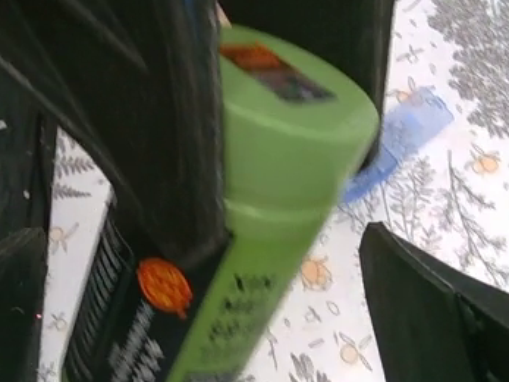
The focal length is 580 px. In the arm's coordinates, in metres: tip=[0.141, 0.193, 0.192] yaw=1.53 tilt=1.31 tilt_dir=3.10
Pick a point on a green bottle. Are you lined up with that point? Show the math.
Green bottle: pixel (229, 253)
Going straight down, the gripper lands at: (203, 242)
Offset right in the picture ≈ 0.005 m
Offset up in the picture ≈ -0.013 m
Picture right, in the arm's axes = (cos(yaw), sin(yaw)) = (cos(1.53), sin(1.53)) = (0.041, 0.999)
Picture up, in the arm's axes = (-sin(yaw), cos(yaw)) = (-0.999, 0.041)
Move = offset right × picture right + offset up × picture up = 0.005 × (0.041, 0.999) + (-0.013) × (-0.999, 0.041) = (0.013, 0.004) m
New position = tip + move = (0.141, 0.193) + (0.013, 0.004) = (0.154, 0.197) m
Distance to move = √(0.013² + 0.004²) = 0.014 m
Lined up (within 0.02 m)? 0.014 < 0.02, so yes
